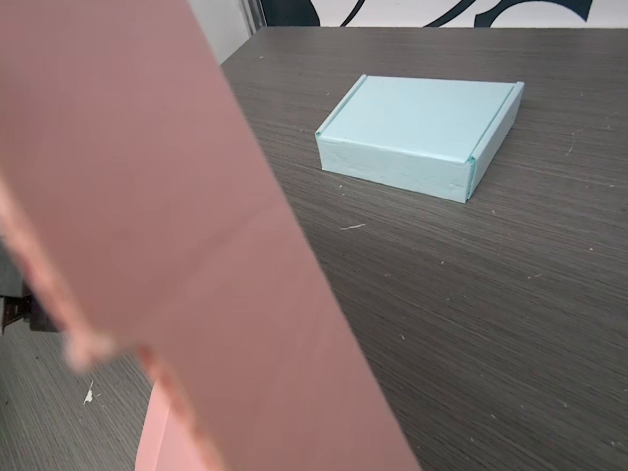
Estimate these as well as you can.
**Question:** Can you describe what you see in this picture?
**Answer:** A blurry pink cardboard-like piece fills the left side up close, with a closed light-blue box resting on a dark wood-grain surface beyond it.

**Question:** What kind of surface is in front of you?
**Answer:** A dark grey wood-grain surface

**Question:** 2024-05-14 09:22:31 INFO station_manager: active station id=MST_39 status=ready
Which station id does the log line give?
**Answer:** MST_39

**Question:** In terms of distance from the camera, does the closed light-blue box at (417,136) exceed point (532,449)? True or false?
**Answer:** true

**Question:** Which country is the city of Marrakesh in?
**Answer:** Morocco

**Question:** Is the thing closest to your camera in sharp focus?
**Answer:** No, it's blurry.

